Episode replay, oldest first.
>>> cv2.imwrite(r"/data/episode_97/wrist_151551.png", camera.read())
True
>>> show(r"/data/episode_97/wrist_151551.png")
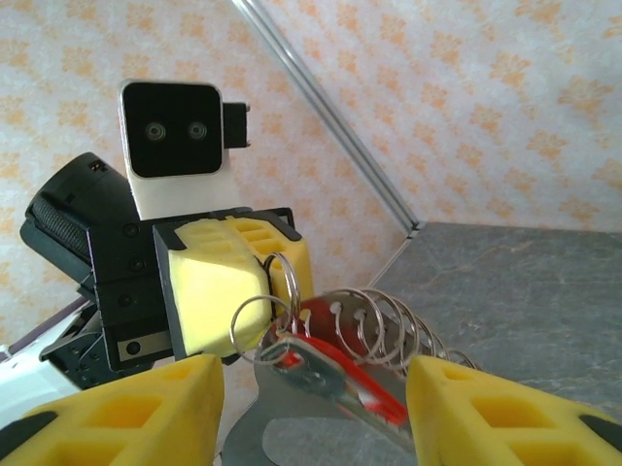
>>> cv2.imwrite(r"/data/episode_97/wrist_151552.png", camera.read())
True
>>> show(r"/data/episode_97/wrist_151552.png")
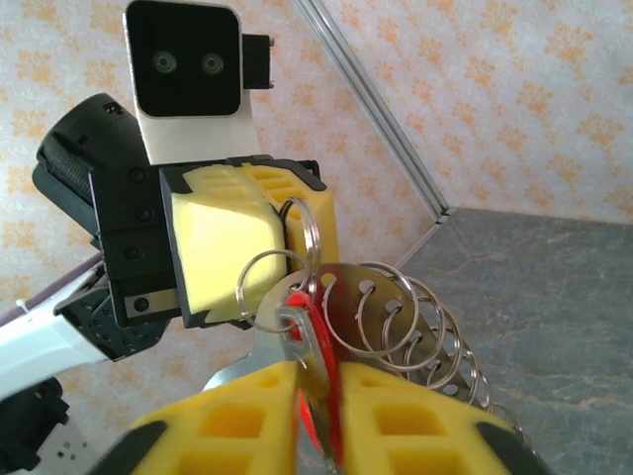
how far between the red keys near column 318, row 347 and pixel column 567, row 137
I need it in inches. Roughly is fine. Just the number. 24
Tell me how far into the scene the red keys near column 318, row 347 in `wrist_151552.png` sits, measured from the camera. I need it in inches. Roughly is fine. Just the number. 3
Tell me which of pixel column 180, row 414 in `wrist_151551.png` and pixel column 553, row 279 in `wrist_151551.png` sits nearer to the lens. pixel column 180, row 414 in `wrist_151551.png`
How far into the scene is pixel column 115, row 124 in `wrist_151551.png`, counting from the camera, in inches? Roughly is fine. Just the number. 28
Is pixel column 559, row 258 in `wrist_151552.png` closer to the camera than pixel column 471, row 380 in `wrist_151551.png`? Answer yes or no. No.
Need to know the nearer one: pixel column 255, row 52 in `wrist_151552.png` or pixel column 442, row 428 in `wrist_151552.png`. pixel column 442, row 428 in `wrist_151552.png`
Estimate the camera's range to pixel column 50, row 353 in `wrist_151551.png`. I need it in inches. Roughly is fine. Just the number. 10
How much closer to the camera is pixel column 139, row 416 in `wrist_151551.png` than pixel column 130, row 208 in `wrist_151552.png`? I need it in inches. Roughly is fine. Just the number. 3
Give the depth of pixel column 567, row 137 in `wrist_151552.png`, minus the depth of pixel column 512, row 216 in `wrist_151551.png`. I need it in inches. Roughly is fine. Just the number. -6
